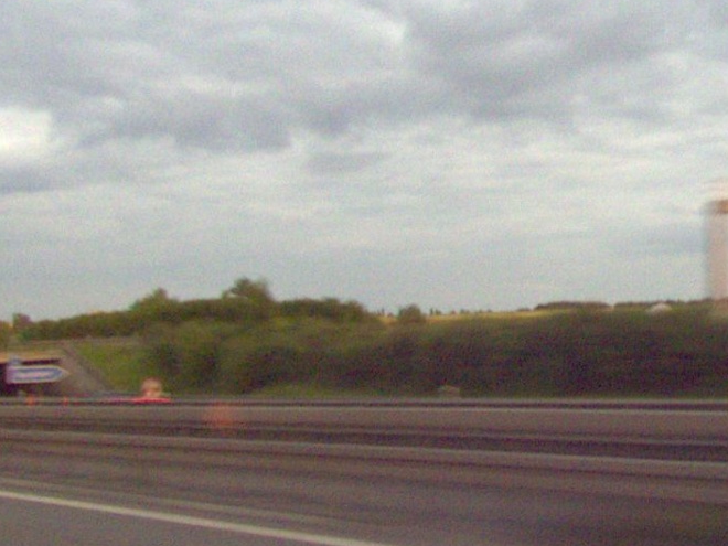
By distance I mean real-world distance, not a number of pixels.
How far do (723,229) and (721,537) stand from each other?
46.8 meters

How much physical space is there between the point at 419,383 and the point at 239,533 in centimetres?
5315

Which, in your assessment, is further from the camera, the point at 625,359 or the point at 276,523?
the point at 625,359

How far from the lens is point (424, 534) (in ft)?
35.9

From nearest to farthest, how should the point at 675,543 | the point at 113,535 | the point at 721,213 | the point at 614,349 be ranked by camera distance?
the point at 675,543 < the point at 113,535 < the point at 614,349 < the point at 721,213

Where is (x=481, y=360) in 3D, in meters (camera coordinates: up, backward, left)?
(-4.45, -58.22, -6.27)

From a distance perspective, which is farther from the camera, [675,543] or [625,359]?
[625,359]

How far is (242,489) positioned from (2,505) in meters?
3.22

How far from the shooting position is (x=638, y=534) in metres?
9.89

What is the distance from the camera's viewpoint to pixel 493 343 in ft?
191

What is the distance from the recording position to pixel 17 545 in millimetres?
11885

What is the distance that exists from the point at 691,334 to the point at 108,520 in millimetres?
35719

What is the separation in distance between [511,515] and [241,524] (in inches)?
119

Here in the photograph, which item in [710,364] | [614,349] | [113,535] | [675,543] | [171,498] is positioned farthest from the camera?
[614,349]

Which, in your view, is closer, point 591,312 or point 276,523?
point 276,523

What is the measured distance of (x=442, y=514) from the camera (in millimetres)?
12616

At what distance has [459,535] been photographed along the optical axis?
10872 millimetres

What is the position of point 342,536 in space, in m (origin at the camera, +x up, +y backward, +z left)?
(-2.61, -11.24, 0.20)

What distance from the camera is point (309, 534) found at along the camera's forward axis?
38.1ft

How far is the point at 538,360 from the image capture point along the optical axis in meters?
56.8

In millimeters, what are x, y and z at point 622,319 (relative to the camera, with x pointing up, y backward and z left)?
(-1959, -48898, -11729)

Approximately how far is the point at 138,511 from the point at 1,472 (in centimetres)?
917

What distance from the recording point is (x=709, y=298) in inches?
2095
